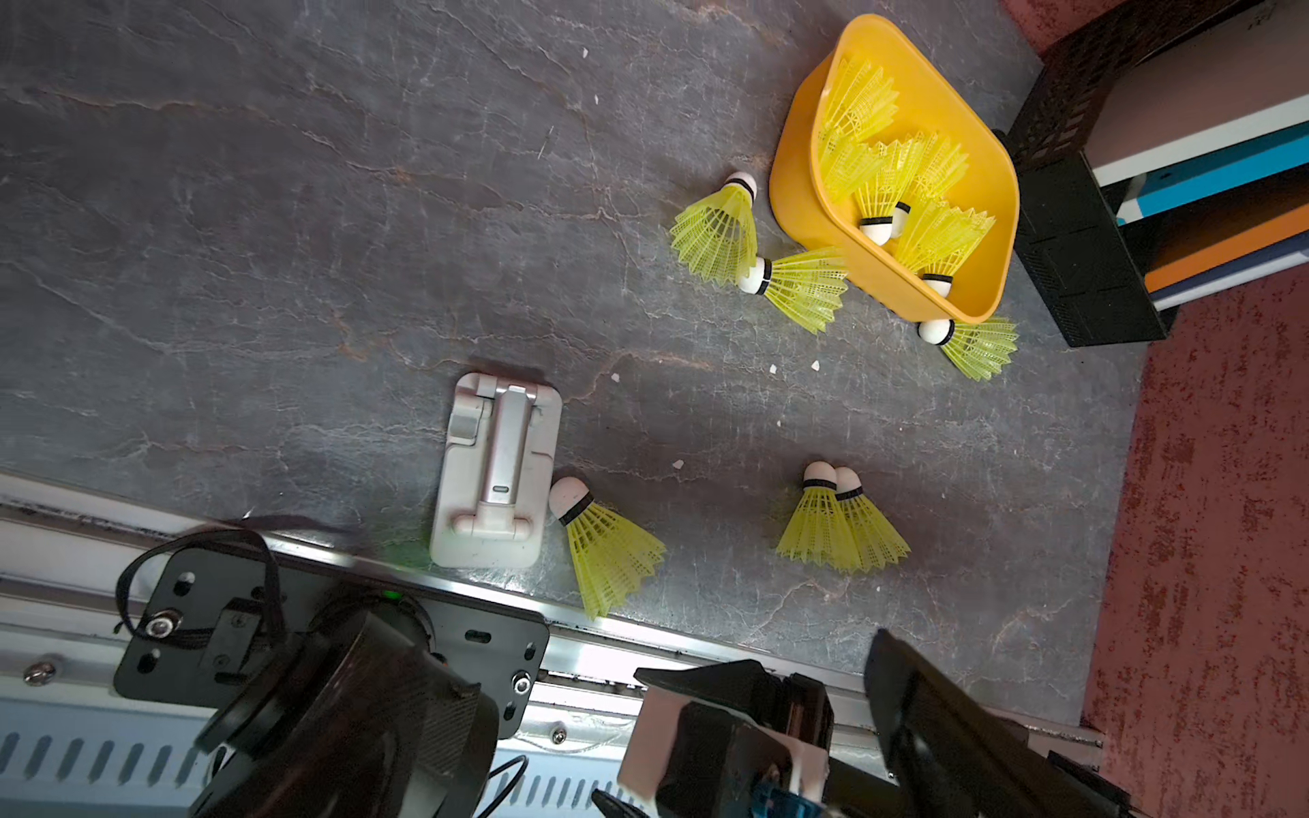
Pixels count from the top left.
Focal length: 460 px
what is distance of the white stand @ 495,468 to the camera 27.1cm
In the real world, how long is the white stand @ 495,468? 10.9cm
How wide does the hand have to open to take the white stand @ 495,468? 6.6cm
